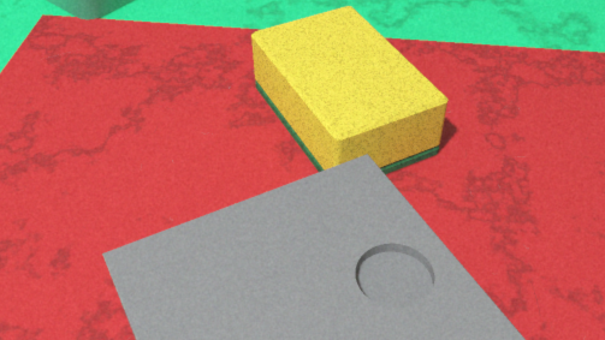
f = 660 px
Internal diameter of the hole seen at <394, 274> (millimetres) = 29
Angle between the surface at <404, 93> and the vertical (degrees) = 90
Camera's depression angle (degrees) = 45
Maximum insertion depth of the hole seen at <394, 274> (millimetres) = 5
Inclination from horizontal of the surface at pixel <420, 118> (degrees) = 89
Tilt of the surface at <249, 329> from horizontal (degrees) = 0
